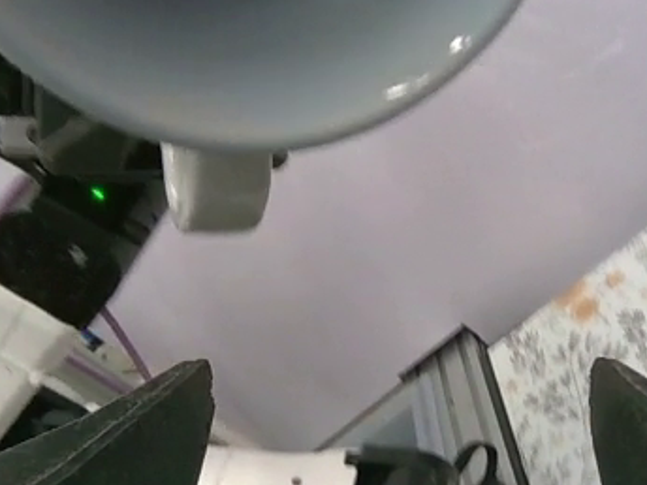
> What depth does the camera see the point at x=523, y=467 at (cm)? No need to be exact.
~58 cm
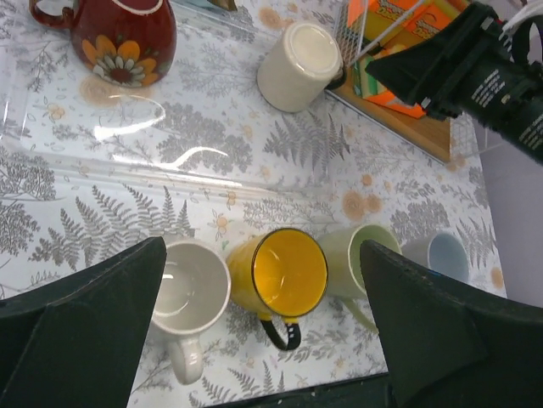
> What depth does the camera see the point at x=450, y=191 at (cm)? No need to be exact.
~62 cm
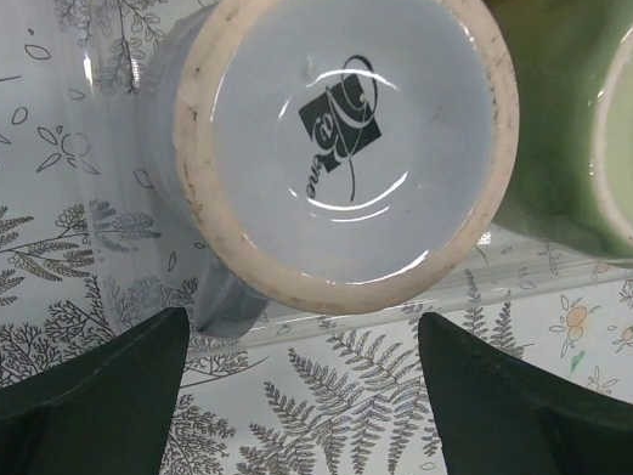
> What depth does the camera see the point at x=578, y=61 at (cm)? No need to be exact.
~11 cm
